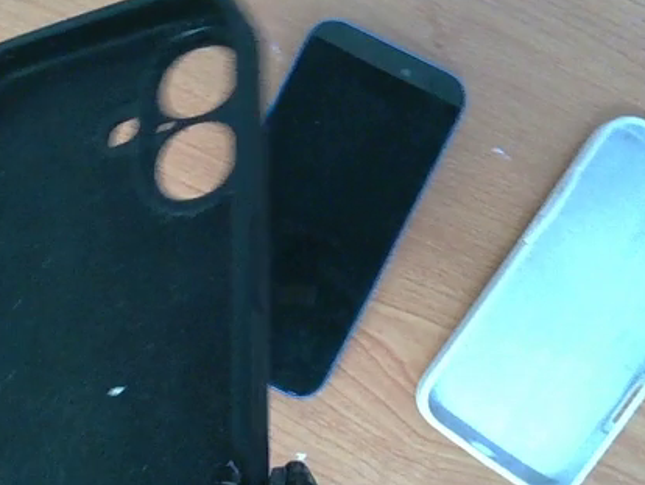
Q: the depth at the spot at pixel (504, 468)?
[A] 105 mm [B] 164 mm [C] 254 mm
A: [C] 254 mm
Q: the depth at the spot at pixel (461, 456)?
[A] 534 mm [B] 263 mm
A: [B] 263 mm
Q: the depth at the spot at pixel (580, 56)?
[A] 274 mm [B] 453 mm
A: [A] 274 mm
